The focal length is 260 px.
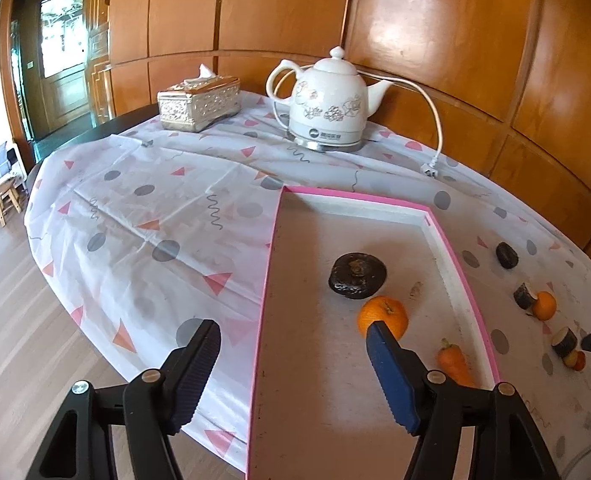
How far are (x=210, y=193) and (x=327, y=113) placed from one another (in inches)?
9.44

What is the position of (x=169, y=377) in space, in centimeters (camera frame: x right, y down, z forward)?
(-4.0, 4.3, 6.8)

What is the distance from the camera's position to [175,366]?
0.074m

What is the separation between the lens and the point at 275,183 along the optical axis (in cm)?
34.8

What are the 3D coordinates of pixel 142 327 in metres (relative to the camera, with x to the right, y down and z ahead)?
(-0.128, 0.072, 0.183)

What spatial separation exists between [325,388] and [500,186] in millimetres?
547

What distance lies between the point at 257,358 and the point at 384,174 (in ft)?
1.062

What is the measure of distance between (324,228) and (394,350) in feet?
0.679

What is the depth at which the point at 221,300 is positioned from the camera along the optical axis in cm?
20.6

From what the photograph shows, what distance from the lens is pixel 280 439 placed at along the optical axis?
0.130 meters

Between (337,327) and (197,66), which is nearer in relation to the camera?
(337,327)

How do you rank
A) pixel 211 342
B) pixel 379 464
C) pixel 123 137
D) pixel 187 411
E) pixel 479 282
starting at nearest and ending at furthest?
pixel 187 411, pixel 211 342, pixel 379 464, pixel 479 282, pixel 123 137

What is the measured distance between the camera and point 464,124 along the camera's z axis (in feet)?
1.386

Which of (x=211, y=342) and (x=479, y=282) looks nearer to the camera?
(x=211, y=342)

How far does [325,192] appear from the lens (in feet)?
0.971

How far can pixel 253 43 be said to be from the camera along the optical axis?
1.750 feet

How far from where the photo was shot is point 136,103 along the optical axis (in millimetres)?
866

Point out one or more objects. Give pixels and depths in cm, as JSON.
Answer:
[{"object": "patterned cloth", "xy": [146, 222], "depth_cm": 26.8}, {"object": "pink-rimmed tray", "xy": [309, 355], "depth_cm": 17.8}, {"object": "carrot", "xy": [453, 362], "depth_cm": 16.2}, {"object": "orange", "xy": [383, 313], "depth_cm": 17.3}, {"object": "dark round fruit", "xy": [358, 276], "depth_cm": 20.6}]
